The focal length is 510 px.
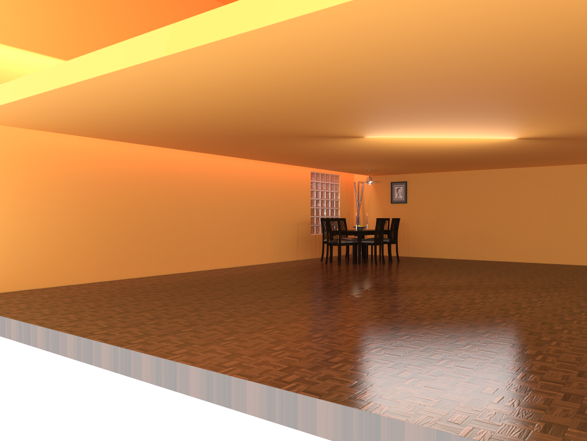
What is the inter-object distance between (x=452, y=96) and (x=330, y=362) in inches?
87.6

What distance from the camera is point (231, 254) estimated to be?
823cm

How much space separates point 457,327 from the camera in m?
3.74

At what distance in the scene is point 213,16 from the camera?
104 inches

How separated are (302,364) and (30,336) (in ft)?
7.58

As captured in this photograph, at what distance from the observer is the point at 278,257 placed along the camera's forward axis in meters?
9.21

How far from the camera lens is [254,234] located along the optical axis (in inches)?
342

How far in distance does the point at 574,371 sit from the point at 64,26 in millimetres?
6150

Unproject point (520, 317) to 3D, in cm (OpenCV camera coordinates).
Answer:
(183, 78, 409)

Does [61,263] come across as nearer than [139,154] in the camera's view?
Yes

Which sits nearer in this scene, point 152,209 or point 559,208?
point 152,209

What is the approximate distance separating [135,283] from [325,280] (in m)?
2.36

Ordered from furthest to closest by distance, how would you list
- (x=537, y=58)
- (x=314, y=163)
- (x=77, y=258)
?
(x=314, y=163) → (x=77, y=258) → (x=537, y=58)

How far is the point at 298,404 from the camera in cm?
232

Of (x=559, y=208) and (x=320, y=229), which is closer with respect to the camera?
(x=559, y=208)

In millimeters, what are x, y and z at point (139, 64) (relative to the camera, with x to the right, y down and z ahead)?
(-923, -930, 3037)

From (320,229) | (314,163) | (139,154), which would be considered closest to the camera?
(139,154)

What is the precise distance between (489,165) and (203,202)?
4.96m

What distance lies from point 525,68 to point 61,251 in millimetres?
5197

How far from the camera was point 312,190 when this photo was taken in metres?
10.1

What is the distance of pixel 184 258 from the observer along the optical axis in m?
7.46

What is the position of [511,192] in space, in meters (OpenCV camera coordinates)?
(4.00, -0.52, 9.32)

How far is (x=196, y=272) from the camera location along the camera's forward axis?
7476 millimetres
